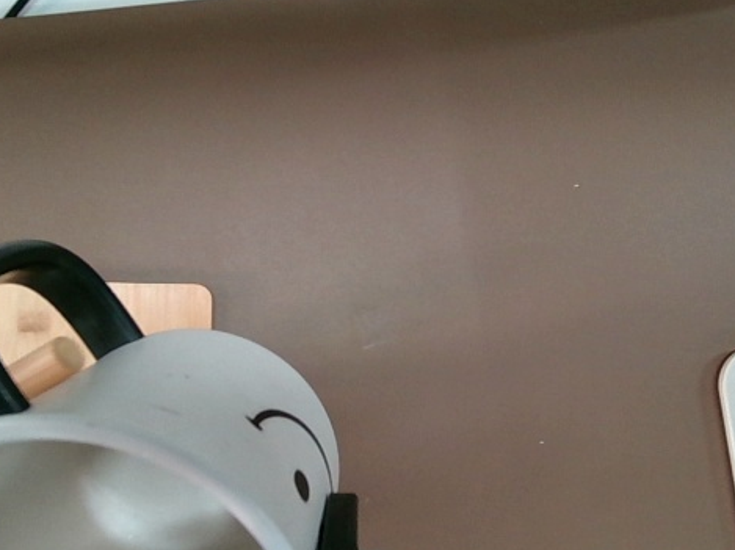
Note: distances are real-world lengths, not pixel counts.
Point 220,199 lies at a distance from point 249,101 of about 8.4 cm.
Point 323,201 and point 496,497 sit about 28.3 cm from each other.
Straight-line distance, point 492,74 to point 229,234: 26.1 cm.
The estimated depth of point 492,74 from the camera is 52.7 cm.
